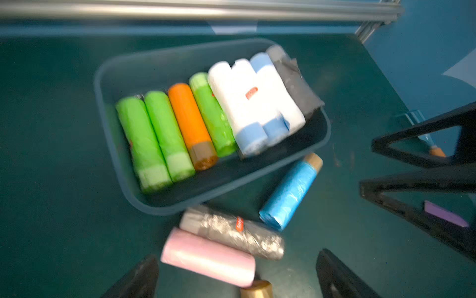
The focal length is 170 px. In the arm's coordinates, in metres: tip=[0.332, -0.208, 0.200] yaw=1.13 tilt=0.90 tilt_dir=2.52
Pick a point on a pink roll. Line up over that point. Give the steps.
Pink roll: pixel (209, 258)
Spot straight below the gripper: (211, 245)
Error right in the image ≈ -0.003 m
Error up in the image ≈ -0.013 m
Image right, in the arm's axes = (cos(yaw), sin(yaw)) = (cos(1.13), sin(1.13)) = (0.427, 0.904)
Image up, in the arm's axes = (-sin(yaw), cos(yaw)) = (-0.904, 0.427)
Move = error right * image right + error up * image up = -0.003 * (0.427, 0.904) + (-0.013) * (-0.904, 0.427) = (0.010, -0.008) m
Target = tip + move = (0.332, -0.208) + (0.010, -0.008) = (0.342, -0.216) m
Length of the move = sqrt(0.010^2 + (-0.008)^2) = 0.013 m
Lined up to begin with (within 0.02 m)? 0.013 < 0.02, so yes
